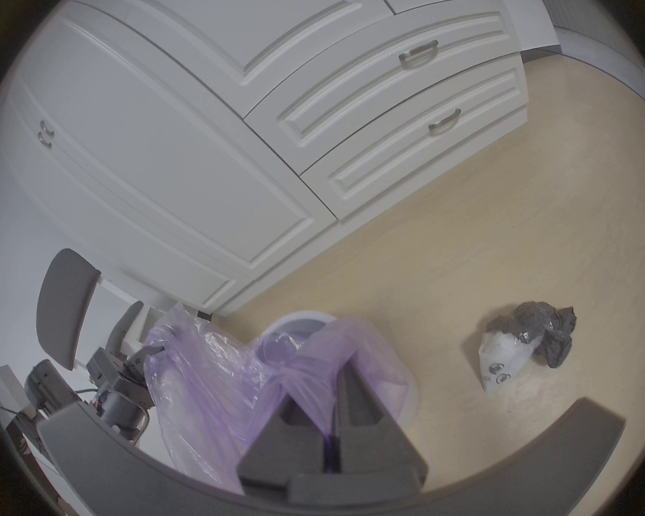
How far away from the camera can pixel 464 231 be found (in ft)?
1.193

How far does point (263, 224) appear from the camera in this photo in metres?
0.519

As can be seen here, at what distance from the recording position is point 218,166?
1.237ft

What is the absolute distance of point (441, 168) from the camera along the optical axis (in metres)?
0.461

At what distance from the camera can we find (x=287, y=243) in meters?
0.587

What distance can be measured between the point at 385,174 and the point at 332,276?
13.02 inches

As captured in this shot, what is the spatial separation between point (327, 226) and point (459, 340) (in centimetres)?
45.6

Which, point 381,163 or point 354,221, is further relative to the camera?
point 354,221

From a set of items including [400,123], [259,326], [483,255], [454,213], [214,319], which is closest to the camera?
[483,255]

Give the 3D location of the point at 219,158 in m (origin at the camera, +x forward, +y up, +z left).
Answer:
(0.365, 0.232, 0.242)

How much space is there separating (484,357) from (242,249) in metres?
0.653

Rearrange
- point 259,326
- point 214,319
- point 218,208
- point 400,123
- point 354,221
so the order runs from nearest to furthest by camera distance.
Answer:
point 400,123
point 218,208
point 354,221
point 259,326
point 214,319

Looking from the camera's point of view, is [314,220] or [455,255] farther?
[314,220]

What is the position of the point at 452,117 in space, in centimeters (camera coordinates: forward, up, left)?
(33.6, 36.5, -33.2)

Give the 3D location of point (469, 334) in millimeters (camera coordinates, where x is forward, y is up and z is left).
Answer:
(266, -141, -271)

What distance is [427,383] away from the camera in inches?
10.61

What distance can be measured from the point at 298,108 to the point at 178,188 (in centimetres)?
35.7

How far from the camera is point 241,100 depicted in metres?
0.286

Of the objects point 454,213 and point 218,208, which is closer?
point 454,213

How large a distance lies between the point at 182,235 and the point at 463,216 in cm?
79.4

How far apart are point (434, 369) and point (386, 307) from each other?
170 millimetres

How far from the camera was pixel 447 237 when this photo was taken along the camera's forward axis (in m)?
0.386

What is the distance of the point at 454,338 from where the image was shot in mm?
279
